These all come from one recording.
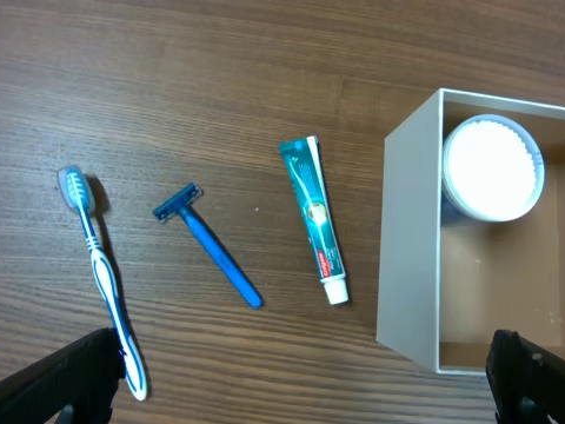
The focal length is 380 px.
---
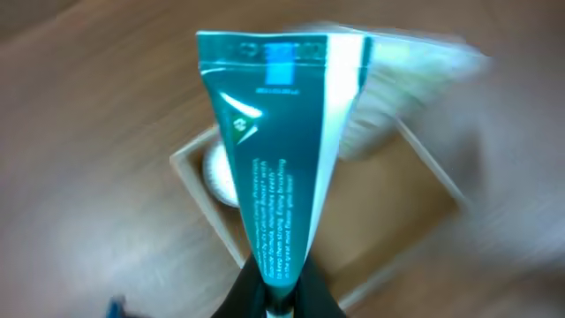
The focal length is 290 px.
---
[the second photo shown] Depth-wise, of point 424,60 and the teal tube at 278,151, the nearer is the teal tube at 278,151.
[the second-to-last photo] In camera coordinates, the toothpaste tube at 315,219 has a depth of 31.6 centimeters.
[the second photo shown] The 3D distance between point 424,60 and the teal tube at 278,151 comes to 38.9 centimeters.
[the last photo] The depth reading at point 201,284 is 33.0 centimeters.
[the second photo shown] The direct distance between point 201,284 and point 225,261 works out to 3.7 centimeters.
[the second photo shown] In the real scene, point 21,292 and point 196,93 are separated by 31.9 centimeters, point to point.
